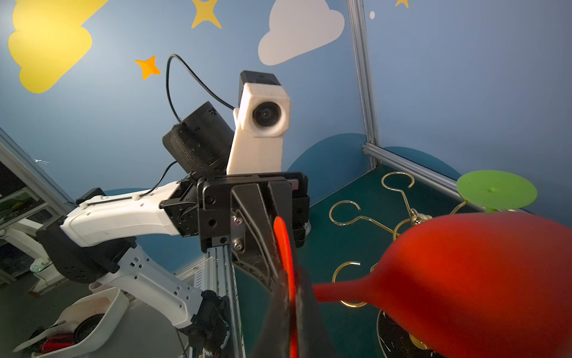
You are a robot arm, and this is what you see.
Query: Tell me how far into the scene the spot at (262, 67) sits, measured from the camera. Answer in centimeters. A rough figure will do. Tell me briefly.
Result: 64 centimetres from the camera.
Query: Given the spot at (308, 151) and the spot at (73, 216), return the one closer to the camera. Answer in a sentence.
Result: Pretty sure it's the spot at (73, 216).
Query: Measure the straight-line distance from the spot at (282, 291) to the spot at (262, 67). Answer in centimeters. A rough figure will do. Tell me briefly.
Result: About 66 centimetres.
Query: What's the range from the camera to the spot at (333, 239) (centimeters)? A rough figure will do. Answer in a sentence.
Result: The depth is 66 centimetres.
